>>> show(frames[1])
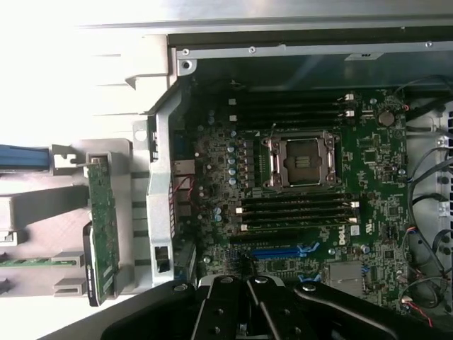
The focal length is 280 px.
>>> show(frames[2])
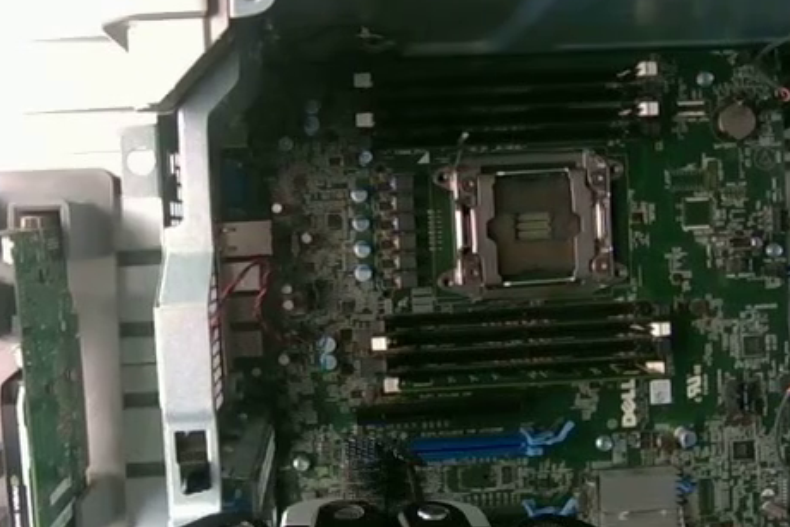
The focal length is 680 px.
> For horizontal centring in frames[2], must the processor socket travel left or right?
Left
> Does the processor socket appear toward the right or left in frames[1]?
Right
